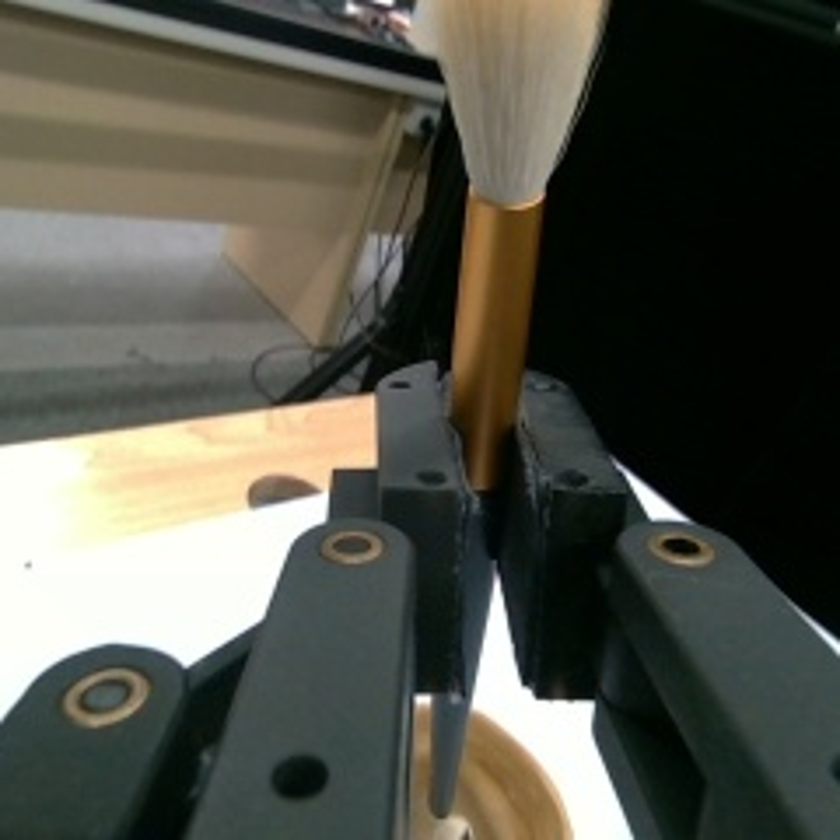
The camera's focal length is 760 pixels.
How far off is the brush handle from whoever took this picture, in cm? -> 8.4 cm.
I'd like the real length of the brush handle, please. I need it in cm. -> 3.4 cm.
